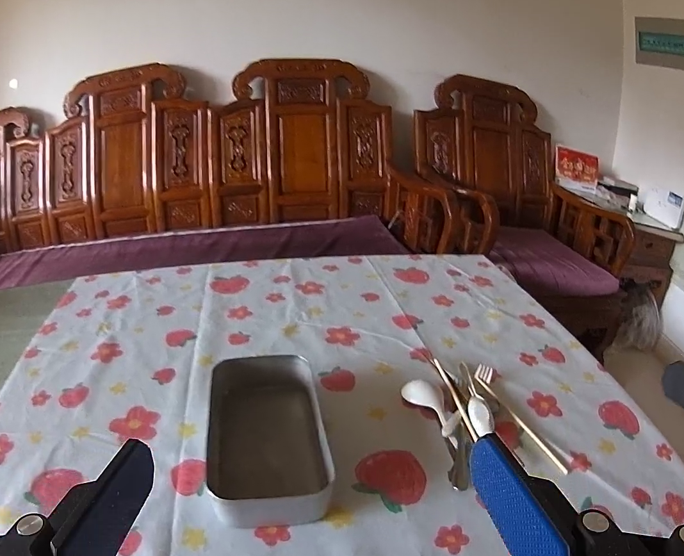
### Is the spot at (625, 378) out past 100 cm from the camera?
Yep.

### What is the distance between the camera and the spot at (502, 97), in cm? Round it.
It's roughly 151 cm from the lens.

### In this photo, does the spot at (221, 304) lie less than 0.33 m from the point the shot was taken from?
Nope.

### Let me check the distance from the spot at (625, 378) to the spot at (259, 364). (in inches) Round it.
63 in

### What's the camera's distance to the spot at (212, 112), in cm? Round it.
134 cm, roughly.

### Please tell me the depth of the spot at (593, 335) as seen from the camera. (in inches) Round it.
Estimated at 50 in.

